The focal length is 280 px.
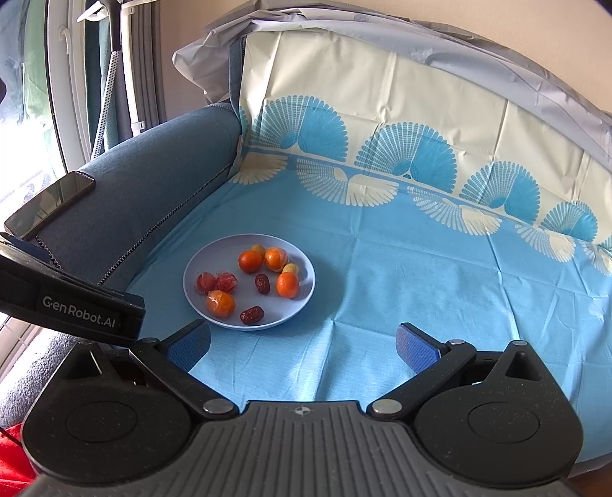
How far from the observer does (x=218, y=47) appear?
61.9 centimetres

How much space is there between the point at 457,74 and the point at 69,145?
1350 millimetres

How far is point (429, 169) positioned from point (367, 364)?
0.551 meters

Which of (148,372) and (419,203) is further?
(419,203)

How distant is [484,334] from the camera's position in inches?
14.93

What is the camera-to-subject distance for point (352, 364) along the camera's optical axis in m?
0.343

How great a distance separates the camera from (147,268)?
0.429 metres

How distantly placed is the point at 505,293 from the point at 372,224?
31.2 centimetres

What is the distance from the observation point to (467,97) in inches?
21.93

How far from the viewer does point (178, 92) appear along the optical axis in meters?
0.913

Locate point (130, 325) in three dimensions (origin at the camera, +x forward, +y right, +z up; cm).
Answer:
(10.3, -7.4, -3.0)

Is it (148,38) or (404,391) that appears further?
(148,38)

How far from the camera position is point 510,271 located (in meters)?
0.495

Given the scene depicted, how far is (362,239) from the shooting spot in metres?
0.547

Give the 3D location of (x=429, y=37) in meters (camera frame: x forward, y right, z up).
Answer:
(0.498, 0.308, 0.538)

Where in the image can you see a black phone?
(50, 202)

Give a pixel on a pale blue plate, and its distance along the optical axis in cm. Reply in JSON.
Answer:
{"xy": [199, 267], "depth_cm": 43.0}

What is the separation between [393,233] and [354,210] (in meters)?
0.103
